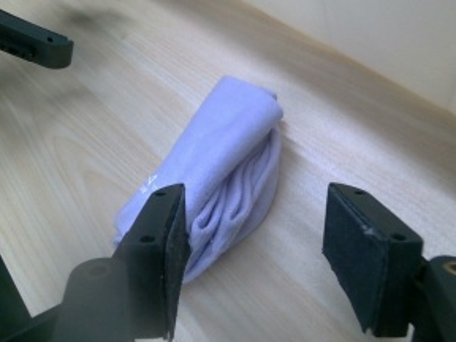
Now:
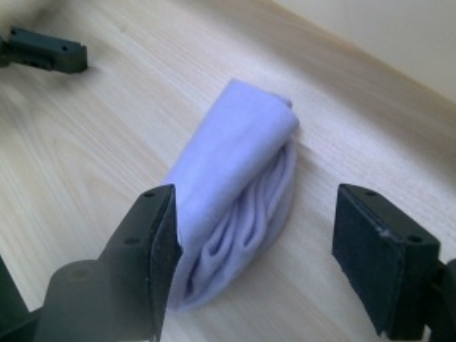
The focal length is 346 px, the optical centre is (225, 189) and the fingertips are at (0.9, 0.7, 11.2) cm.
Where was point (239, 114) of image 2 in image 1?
[229, 106]
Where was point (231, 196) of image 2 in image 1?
[221, 176]
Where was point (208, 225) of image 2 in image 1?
[198, 202]
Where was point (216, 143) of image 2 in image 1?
[206, 132]
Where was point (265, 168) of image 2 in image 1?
[252, 154]
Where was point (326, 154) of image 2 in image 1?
[309, 145]
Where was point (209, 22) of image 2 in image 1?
[204, 30]
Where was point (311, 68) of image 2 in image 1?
[295, 70]
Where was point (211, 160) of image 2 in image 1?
[202, 147]
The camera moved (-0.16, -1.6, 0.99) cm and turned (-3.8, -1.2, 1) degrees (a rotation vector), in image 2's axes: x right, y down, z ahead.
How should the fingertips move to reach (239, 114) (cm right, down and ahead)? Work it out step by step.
Match in image 1: (229, 106)
Lens distortion: small
With the camera's turn undone = (229, 106) rotated by (3.8, 1.2, -1) degrees = (235, 81)
Shift in y = 81 - 114 = -33 px
Pixels from centre = 81 - 189 = -108 px
Depth = (focal length * move down - pixels from centre * move ahead) / shift = (346 * (-1.6) - (-108) * 0.99) / (-33) = (-553.6 - (-106.92)) / (-33) = -446.68 / (-33) = 13.5 cm
Right of the camera = (x - centre x) * depth / focal length = (239 - 225) * 13.5 / 346 = 0.5 cm
Down from the camera = (y - centre y) * depth / focal length = (114 - 189) * 13.5 / 346 = -2.9 cm
From the fingertips = (right, down, depth) - fingertips = (0.5, -2.9, 13.5) - (0.9, 0.7, 11.2) = (-0.4, -3.6, 2.3) cm
Between the fingers? no
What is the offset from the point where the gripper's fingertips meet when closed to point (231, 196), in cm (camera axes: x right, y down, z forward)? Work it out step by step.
Match in image 1: (221, 176)
Lens distortion: small
With the camera's turn undone = (221, 176) rotated by (3.8, 1.2, -1) degrees = (228, 153)
Shift in y = 153 - 196 = -43 px
Pixels from centre = 153 - 189 = -36 px
Depth = (focal length * move down - pixels from centre * move ahead) / shift = (346 * (-1.6) - (-36) * 0.99) / (-43) = (-553.6 - (-35.64)) / (-43) = -517.96 / (-43) = 12.0 cm
Right of the camera = (x - centre x) * depth / focal length = (231 - 225) * 12.0 / 346 = 0.2 cm
Down from the camera = (y - centre y) * depth / focal length = (196 - 189) * 12.0 / 346 = 0.2 cm
From the fingertips = (right, down, depth) - fingertips = (0.2, 0.2, 12.0) - (0.9, 0.7, 11.2) = (-0.7, -0.5, 0.8) cm
Between the fingers? maybe
